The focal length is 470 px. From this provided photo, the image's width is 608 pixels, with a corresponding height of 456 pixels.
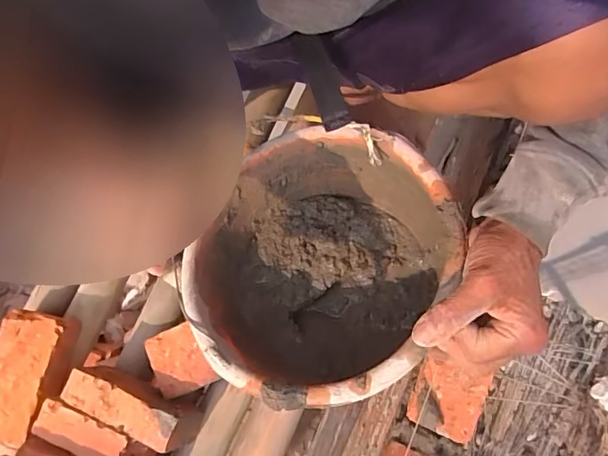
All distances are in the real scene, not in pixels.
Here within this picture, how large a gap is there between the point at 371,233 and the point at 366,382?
0.679 ft

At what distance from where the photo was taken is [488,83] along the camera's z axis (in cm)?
30.7

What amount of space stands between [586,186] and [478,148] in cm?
65.0

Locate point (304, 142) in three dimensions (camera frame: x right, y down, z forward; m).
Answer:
(0.001, -0.091, 0.498)

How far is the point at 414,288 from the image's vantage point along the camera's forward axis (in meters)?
0.52

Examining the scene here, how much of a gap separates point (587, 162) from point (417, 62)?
0.489 ft

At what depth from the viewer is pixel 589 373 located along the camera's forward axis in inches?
83.65

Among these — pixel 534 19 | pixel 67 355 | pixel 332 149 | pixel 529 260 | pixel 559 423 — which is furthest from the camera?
pixel 559 423

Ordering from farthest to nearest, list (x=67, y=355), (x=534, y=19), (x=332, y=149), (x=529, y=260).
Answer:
(x=67, y=355) > (x=332, y=149) > (x=529, y=260) > (x=534, y=19)

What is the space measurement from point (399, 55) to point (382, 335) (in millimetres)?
284

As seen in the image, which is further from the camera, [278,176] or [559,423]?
[559,423]

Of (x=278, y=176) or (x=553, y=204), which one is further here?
(x=278, y=176)

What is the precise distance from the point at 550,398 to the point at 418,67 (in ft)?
7.70

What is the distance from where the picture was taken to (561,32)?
241mm

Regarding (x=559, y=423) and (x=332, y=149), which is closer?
(x=332, y=149)

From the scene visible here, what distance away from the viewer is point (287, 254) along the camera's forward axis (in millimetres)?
538

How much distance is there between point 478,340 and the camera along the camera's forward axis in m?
0.36

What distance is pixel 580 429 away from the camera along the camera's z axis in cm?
215.7

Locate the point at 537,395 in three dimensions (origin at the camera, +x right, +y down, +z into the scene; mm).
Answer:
(1106, 793, 2212)

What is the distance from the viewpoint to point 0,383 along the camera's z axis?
574 mm

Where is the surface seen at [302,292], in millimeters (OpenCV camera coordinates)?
(-2, 72, 523)

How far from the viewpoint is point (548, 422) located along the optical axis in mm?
2193

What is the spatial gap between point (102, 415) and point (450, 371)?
1.370 feet
